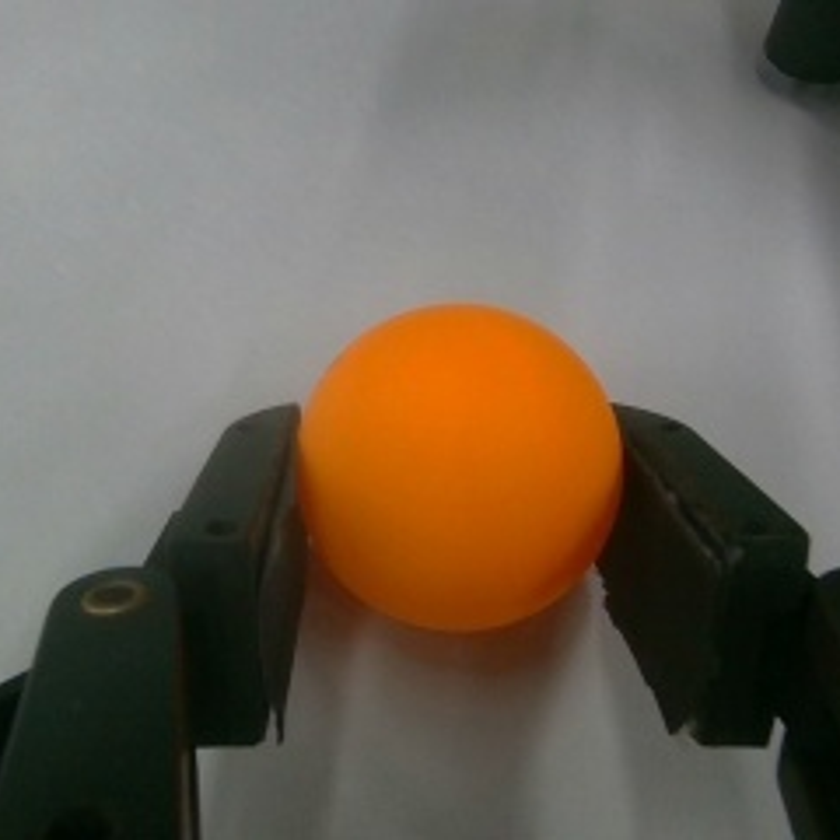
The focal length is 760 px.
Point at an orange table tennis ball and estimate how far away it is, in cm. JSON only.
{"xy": [460, 439], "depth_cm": 7.0}
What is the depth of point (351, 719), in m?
0.099
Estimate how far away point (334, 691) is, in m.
0.101
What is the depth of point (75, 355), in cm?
12.4
